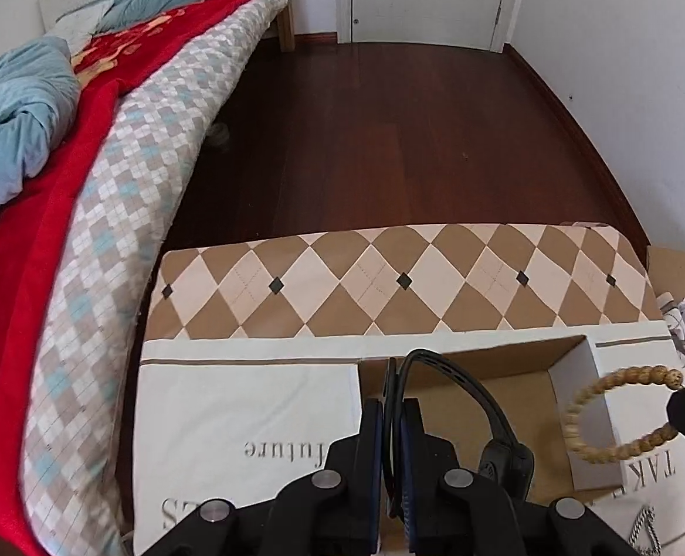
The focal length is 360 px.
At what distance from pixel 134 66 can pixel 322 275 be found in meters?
0.778

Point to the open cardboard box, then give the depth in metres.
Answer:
(582, 367), 0.225 metres

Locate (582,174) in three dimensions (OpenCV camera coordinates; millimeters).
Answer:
(877, -415, 1094)

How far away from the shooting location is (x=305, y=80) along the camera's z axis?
1.471 metres

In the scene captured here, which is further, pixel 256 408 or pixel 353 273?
pixel 353 273

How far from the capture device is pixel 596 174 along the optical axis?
41.68 inches

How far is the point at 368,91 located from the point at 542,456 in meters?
1.481

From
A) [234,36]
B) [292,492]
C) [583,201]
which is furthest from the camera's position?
[583,201]

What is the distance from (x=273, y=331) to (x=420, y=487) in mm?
261

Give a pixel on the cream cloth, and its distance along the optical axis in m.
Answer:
(245, 415), 0.277 m

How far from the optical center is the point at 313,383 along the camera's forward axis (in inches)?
11.40

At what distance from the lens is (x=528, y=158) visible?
1.130m

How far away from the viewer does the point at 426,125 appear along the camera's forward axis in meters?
1.227

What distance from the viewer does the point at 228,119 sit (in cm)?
132.9

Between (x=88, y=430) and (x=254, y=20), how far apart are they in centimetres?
110.3

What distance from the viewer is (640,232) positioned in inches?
33.35

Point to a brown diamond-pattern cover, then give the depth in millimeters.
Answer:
[385,280], 338 millimeters

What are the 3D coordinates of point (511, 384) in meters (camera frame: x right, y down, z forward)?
(0.144, 0.090, 0.273)

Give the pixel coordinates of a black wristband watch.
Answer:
(494,443)

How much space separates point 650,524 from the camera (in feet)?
0.588

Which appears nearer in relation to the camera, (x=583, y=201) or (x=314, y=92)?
(x=583, y=201)
